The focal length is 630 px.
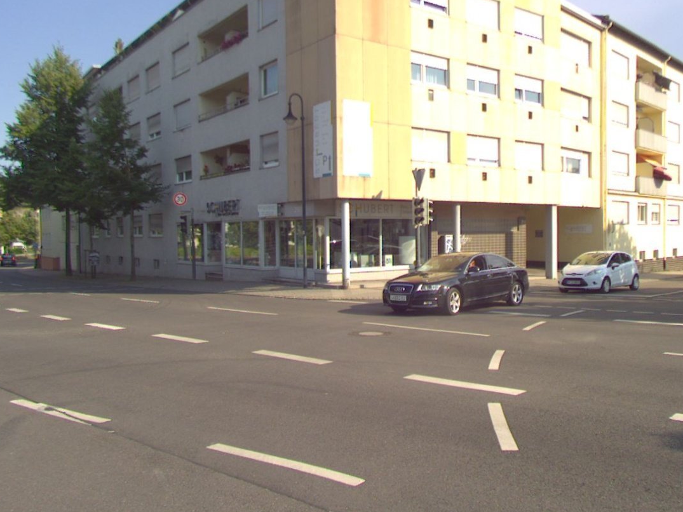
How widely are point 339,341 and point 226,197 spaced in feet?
64.7

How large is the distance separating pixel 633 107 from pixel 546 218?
8061mm

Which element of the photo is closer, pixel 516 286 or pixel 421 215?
pixel 516 286

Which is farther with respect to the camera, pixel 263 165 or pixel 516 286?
pixel 263 165

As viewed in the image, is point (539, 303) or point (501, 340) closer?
point (501, 340)

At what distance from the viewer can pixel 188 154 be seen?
32690 millimetres

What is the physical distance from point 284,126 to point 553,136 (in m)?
12.2

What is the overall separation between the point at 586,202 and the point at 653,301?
1534 centimetres

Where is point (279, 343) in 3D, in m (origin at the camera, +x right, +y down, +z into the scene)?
(-0.97, 1.36, 10.35)

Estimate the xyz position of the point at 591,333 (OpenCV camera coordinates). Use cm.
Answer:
(439, 132, 1083)

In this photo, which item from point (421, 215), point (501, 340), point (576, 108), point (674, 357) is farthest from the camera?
point (576, 108)

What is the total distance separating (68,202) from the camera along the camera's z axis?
39694mm

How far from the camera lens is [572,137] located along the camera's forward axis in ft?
99.0

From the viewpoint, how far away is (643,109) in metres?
37.7

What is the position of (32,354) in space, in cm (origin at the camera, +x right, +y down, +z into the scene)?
(-448, 139, 961)

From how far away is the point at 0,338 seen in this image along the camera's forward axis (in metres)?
11.7

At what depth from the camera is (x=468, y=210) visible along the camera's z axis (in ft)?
90.9

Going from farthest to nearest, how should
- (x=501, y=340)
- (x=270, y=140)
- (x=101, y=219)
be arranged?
1. (x=101, y=219)
2. (x=270, y=140)
3. (x=501, y=340)

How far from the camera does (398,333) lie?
11.4m

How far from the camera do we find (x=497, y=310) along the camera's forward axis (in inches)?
601

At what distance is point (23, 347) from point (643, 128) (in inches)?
1429

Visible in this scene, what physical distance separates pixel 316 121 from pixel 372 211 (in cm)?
421

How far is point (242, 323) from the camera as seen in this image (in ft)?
43.5
